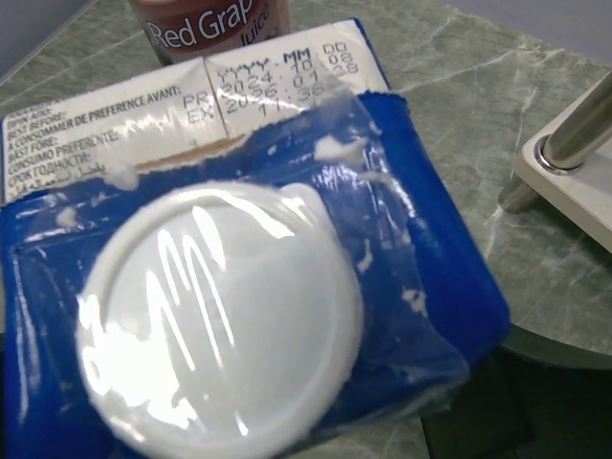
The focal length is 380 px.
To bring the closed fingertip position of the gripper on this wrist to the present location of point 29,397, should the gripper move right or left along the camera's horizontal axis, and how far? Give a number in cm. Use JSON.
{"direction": "left", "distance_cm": 4.2}

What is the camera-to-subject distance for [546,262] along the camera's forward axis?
10.91 inches

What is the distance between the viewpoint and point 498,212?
29.3 cm

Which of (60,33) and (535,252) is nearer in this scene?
(535,252)

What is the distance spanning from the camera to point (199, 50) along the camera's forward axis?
0.18 meters

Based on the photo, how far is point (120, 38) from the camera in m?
0.38

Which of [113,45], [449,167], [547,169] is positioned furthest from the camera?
[113,45]

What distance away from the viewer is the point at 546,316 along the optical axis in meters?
0.26

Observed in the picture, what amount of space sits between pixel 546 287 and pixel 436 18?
0.28 metres

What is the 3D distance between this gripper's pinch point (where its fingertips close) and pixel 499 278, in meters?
0.20

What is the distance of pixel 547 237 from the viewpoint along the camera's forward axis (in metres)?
0.28

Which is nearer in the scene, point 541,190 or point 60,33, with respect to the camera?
point 541,190

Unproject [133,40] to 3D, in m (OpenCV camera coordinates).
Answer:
(-0.177, -0.197, 0.382)

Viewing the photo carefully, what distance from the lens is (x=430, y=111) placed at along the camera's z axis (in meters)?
0.33

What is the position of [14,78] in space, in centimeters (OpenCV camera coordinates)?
(-29.0, -15.3, 37.1)

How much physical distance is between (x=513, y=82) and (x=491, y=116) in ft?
0.15

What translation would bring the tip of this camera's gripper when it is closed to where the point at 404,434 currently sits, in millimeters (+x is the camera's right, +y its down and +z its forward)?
(71, 113, 91)

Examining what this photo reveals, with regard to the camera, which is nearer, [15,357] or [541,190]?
[15,357]

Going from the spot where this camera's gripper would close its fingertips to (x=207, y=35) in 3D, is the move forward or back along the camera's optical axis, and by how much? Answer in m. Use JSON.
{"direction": "forward", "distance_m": 0.022}

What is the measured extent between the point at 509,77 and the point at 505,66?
1.4 centimetres

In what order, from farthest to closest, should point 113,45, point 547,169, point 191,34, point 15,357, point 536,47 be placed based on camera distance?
point 113,45
point 536,47
point 547,169
point 191,34
point 15,357

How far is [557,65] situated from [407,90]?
14.2 centimetres

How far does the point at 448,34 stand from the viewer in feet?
1.19

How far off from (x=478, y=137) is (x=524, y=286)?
0.13 metres

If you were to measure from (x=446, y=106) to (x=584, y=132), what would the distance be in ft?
0.47

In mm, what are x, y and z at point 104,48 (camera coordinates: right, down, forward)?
(-205, -189, 380)

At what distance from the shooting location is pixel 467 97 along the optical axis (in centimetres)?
33.6
